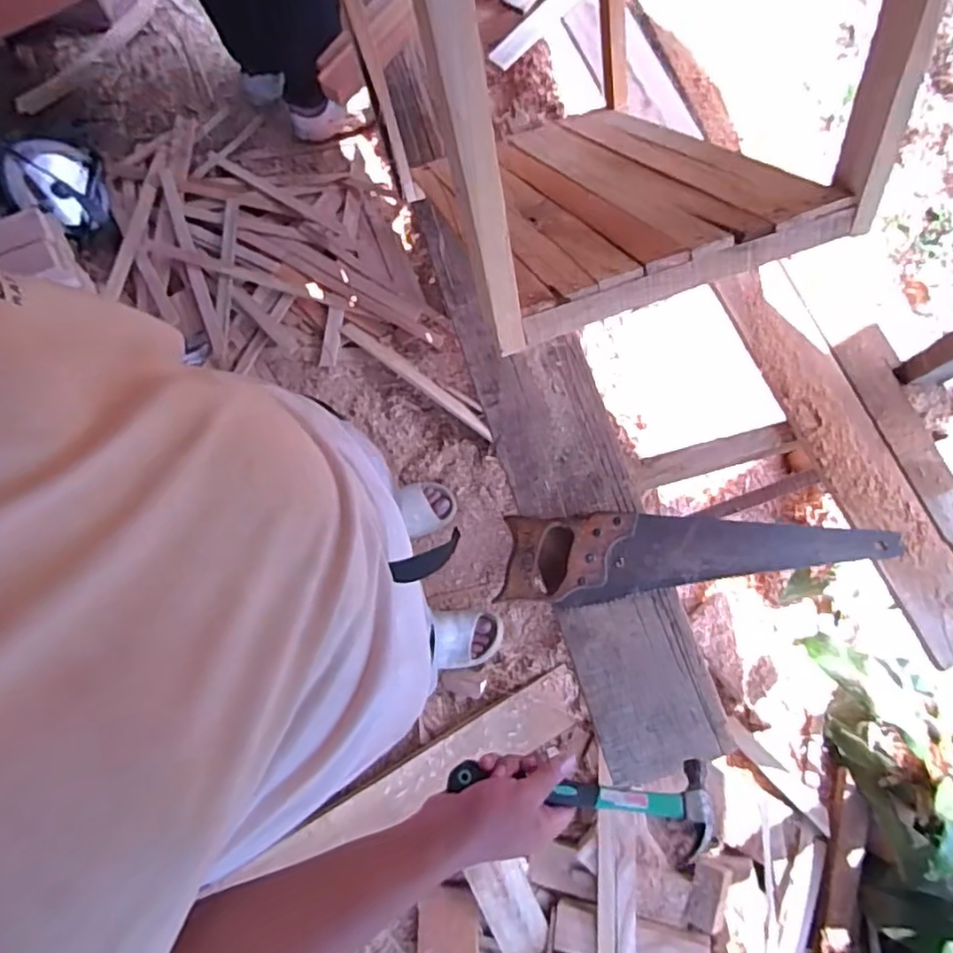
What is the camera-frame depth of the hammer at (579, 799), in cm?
59.1
